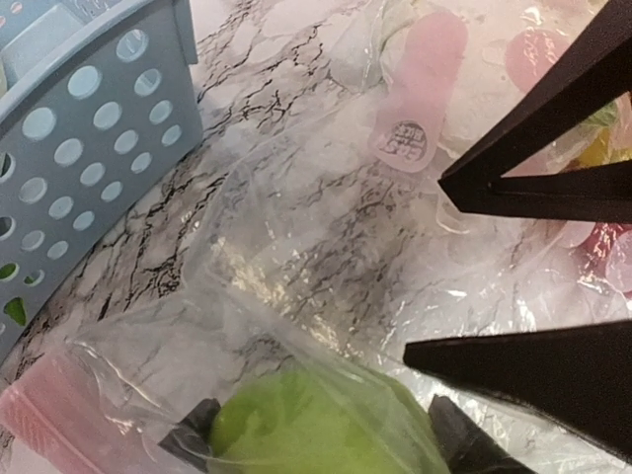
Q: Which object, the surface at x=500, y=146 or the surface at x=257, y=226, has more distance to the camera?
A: surface at x=257, y=226
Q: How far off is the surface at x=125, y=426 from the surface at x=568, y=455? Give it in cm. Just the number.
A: 20.9
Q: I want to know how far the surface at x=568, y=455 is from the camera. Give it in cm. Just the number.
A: 11.6
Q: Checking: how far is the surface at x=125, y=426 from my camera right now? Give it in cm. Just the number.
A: 10.2
